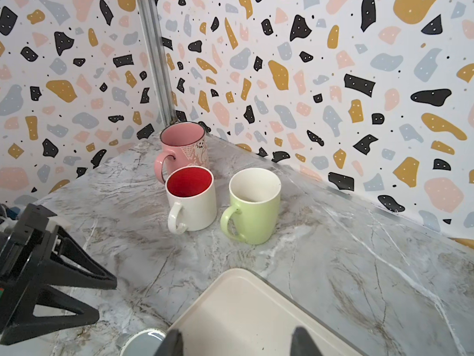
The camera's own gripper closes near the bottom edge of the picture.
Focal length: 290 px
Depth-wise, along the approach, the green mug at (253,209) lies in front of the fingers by 12.1 inches.
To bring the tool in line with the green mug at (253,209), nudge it right.
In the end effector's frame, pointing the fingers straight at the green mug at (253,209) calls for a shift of 0.8 inches right and 5.7 inches down.
